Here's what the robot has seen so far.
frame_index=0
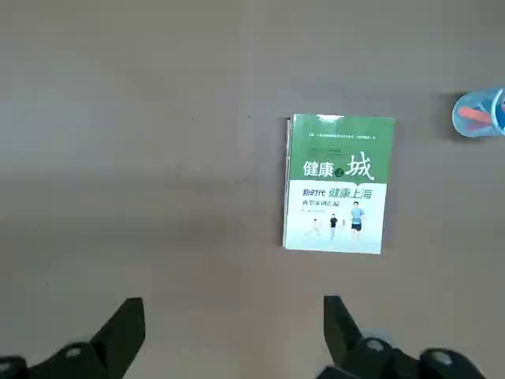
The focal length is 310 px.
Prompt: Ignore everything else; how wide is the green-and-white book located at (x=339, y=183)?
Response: 180 millimeters

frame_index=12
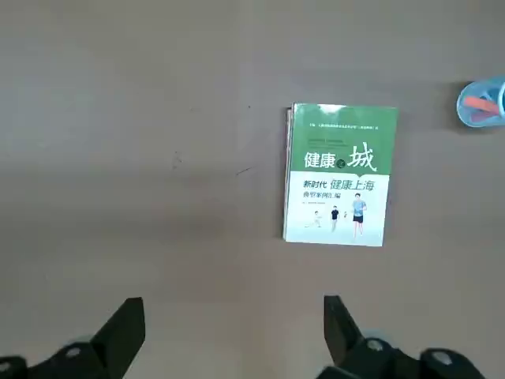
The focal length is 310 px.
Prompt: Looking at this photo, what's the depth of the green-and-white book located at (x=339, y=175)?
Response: 524 millimeters

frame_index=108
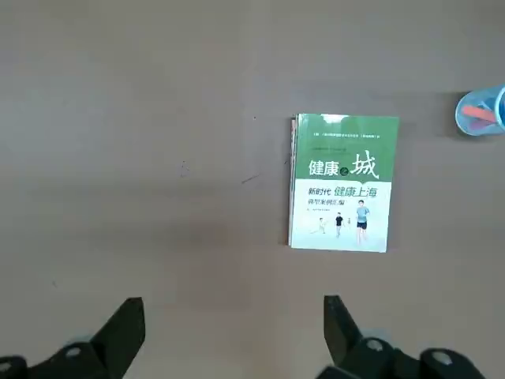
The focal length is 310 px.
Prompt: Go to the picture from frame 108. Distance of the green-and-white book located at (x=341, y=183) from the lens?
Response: 540 millimeters

